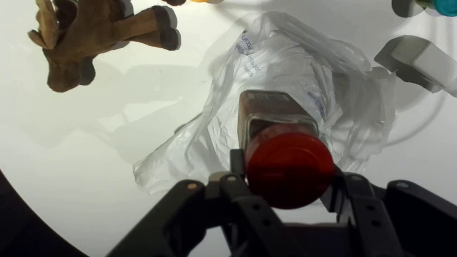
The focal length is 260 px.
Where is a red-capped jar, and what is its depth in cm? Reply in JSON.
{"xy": [287, 156], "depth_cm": 12.7}
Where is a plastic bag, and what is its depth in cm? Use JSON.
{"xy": [284, 59], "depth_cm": 38.1}
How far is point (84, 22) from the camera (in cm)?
32.1
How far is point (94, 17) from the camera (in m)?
0.319
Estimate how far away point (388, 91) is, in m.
0.342
